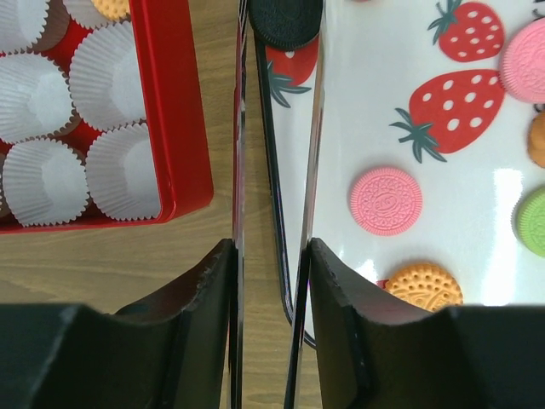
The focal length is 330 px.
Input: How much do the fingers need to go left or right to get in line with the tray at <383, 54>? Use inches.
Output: right: 2.7
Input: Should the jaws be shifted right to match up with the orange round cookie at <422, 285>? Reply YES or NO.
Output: YES
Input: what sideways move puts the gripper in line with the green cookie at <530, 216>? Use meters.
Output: right: 0.154
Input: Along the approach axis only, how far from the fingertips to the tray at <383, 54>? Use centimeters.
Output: 12.0
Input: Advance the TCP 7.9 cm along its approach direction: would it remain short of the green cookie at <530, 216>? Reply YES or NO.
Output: NO
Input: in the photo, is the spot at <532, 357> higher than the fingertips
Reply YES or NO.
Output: NO
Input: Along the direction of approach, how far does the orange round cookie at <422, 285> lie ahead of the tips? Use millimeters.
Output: 14
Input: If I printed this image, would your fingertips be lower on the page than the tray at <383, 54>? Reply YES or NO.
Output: YES
